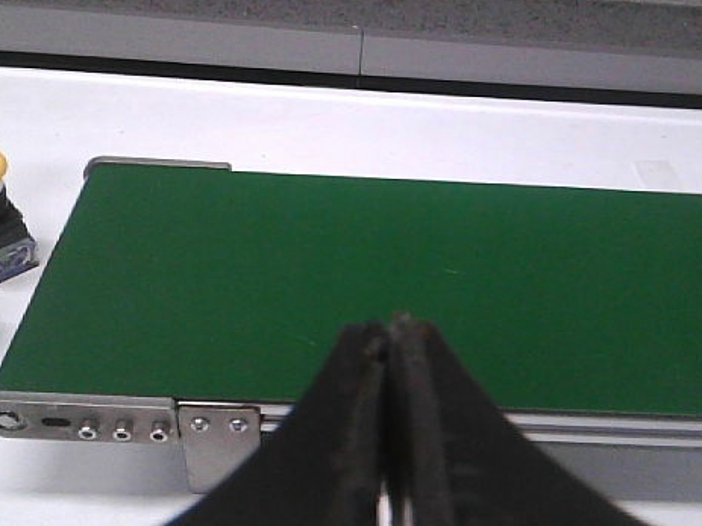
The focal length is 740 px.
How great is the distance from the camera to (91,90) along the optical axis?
22.96 inches

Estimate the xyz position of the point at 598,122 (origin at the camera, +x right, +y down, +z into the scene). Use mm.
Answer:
(200, -114, 589)

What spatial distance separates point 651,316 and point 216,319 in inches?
8.13

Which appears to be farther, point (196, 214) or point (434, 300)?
point (196, 214)

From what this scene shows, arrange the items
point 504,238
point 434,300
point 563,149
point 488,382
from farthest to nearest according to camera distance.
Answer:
point 563,149 > point 504,238 > point 434,300 > point 488,382

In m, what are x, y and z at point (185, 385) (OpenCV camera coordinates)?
(-0.069, 0.051, 0.321)

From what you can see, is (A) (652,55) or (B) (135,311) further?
(A) (652,55)

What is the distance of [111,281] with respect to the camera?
0.36 meters

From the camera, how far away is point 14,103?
565 millimetres

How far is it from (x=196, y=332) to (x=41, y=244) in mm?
179

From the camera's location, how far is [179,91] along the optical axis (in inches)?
23.16

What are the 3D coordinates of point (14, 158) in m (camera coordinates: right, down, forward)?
(-0.231, -0.073, 0.521)

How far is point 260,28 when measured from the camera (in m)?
0.57

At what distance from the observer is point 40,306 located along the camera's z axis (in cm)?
34.7

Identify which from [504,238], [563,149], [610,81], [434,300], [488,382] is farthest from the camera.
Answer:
[610,81]

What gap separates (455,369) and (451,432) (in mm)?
17

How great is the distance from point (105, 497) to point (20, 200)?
224 mm

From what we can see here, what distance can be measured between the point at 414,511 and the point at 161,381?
0.833 feet

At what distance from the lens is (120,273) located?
0.36 meters

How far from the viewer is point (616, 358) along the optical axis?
34.0cm

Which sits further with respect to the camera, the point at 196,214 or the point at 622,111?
the point at 622,111

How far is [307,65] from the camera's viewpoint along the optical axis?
0.60m

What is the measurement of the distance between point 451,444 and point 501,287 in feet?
0.97
